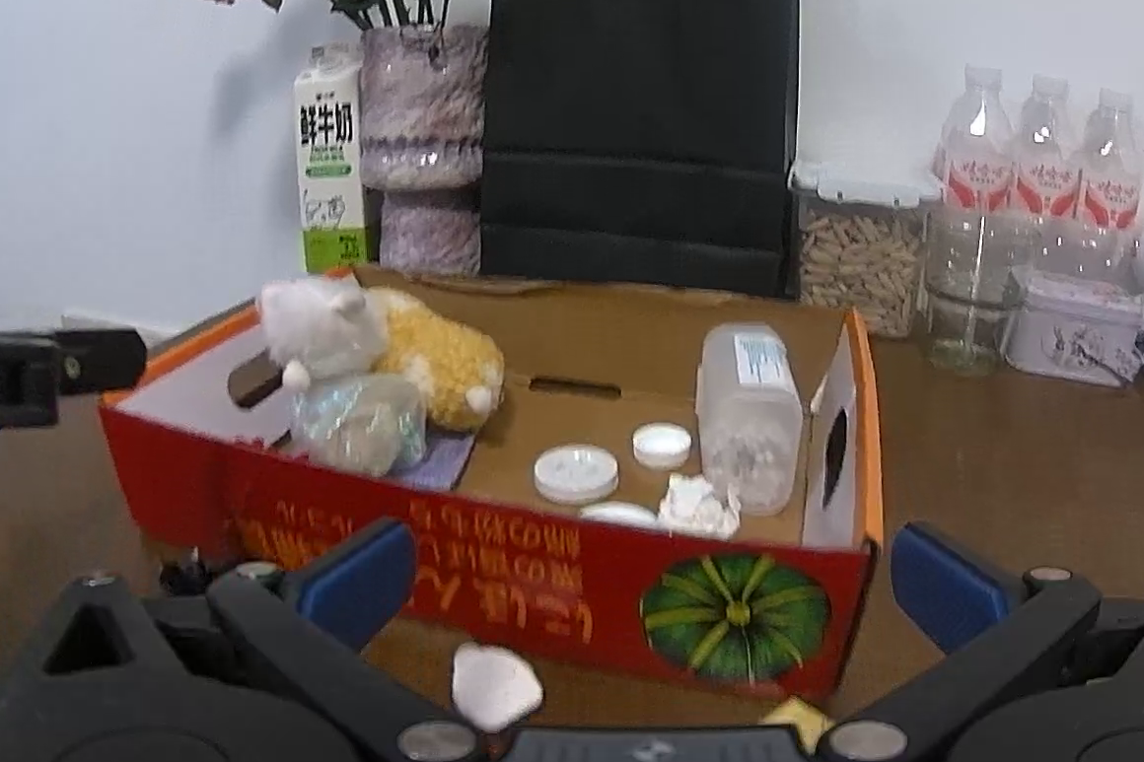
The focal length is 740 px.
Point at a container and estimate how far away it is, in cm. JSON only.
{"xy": [860, 248], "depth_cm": 54.7}
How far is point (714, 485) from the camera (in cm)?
33.5
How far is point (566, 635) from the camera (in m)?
0.238
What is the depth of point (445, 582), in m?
0.240
